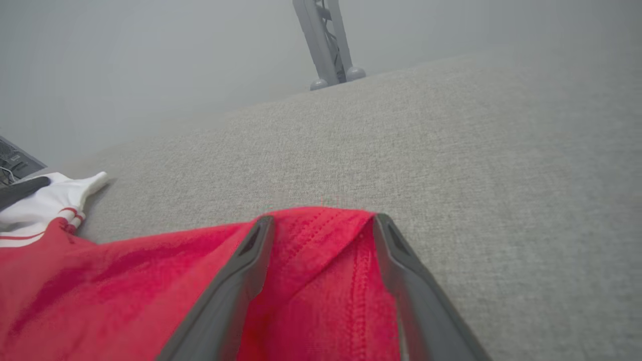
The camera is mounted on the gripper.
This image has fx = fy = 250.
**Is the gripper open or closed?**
Partly open, with fabric between its fingers

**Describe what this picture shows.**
Two dark gripper fingers are at a piece of red fabric with a white part at the left, lying on a grey textured surface, with a grey metal stand in the background.

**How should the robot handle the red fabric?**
Grip a fold of it gently but firmly and lift slowly so it doesn't slip or snag.

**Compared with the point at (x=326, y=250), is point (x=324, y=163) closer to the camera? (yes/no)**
no

